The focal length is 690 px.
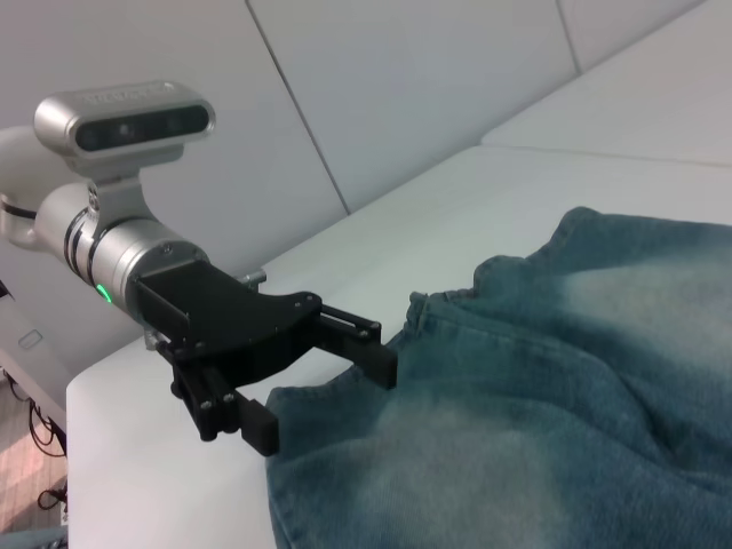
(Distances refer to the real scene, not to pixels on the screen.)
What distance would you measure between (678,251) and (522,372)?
147mm

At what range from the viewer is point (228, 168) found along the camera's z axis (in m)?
0.830

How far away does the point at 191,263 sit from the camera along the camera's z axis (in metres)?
0.412

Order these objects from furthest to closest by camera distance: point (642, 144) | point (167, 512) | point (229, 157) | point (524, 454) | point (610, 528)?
point (229, 157) > point (642, 144) > point (167, 512) > point (524, 454) > point (610, 528)

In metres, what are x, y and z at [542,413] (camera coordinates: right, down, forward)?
(0.092, 0.074, 0.376)

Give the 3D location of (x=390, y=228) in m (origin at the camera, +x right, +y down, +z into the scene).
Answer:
(0.020, -0.055, 0.793)

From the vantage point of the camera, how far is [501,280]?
1.768ft

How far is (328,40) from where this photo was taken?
2.727 ft

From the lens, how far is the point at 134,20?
0.742 meters

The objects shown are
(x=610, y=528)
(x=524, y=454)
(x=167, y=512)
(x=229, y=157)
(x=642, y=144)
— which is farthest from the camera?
(x=229, y=157)

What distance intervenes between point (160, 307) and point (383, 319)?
0.853 ft

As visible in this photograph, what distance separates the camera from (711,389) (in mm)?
362

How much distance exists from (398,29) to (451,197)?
0.757ft

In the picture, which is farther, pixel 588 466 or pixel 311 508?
pixel 311 508

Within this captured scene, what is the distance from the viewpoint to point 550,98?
0.963 meters

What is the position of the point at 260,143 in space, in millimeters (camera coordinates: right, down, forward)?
(-136, -160, 836)

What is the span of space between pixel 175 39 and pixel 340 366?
17.03 inches

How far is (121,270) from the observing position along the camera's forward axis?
0.402 meters

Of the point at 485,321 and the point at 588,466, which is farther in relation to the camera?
the point at 485,321

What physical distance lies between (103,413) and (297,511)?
344mm

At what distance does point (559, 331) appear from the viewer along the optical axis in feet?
1.504

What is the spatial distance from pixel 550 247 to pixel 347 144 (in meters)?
0.380

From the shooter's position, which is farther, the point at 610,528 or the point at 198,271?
the point at 198,271
